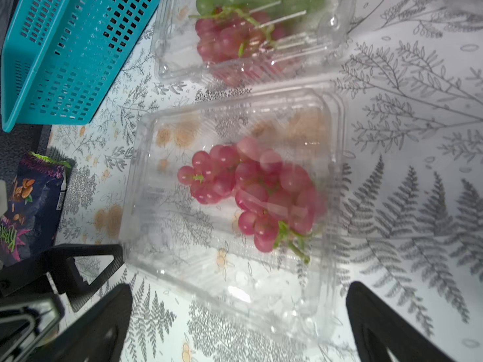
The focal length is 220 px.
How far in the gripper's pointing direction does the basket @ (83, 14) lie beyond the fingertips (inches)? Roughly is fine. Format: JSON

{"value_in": 11}

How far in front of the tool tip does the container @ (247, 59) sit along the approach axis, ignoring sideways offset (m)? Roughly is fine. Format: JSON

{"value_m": 0.14}

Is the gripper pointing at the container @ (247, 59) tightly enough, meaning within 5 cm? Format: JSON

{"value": false}

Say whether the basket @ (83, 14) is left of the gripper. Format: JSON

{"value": true}

